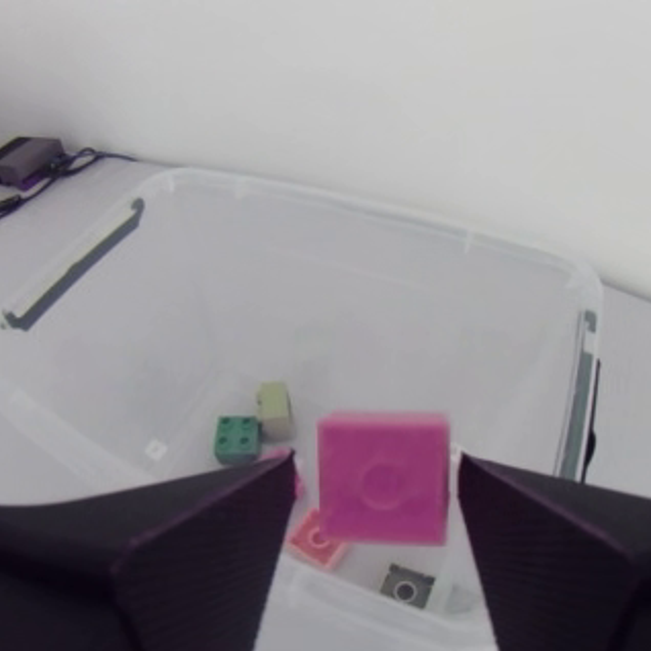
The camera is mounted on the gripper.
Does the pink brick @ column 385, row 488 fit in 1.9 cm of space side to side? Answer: no
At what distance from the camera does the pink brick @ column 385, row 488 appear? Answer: 0.121 m
